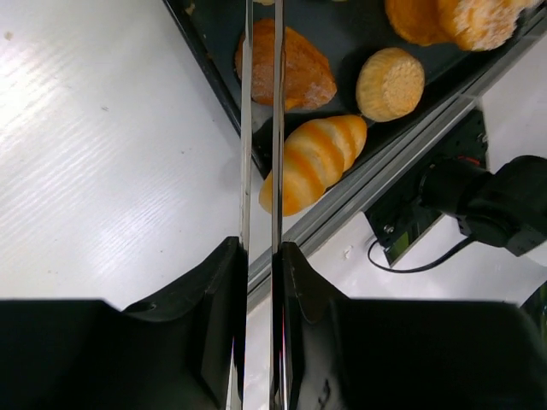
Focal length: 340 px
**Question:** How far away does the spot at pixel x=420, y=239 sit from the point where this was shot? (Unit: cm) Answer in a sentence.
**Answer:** From the lens, the spot at pixel x=420, y=239 is about 46.8 centimetres away.

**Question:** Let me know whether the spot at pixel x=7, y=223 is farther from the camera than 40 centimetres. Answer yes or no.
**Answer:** No

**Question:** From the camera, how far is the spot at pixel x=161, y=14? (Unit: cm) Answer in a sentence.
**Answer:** Measured from the camera, the spot at pixel x=161, y=14 is 22.5 centimetres away.

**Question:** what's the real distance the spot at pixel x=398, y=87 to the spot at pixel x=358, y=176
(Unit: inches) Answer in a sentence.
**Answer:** Between the spot at pixel x=398, y=87 and the spot at pixel x=358, y=176, the distance is 4.2 inches.

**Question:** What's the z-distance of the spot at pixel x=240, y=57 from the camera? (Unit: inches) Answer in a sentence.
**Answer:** The range from the camera to the spot at pixel x=240, y=57 is 10.0 inches.

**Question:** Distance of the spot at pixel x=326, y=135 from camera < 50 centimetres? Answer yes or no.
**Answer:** Yes

